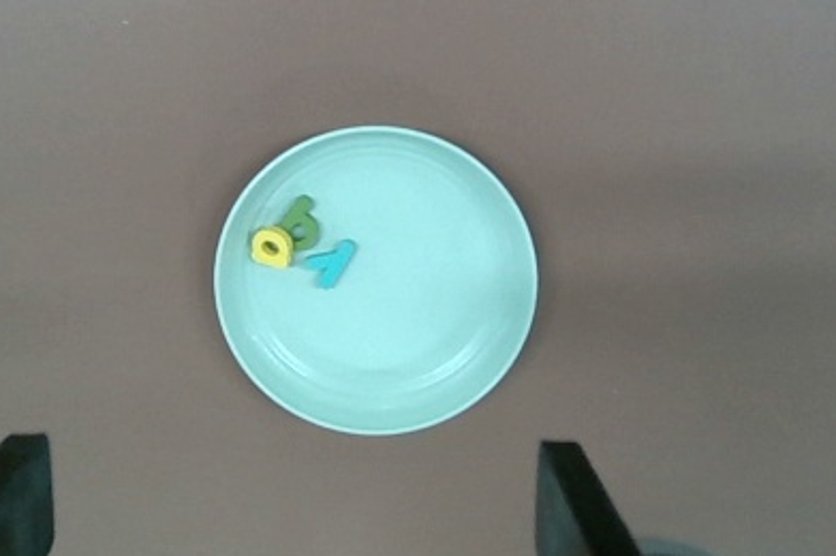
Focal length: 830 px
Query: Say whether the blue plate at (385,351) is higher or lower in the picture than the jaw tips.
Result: higher
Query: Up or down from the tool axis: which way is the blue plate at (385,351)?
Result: down
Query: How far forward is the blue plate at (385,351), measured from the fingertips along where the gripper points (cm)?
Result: about 36.4 cm
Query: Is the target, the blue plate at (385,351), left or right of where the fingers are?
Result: right
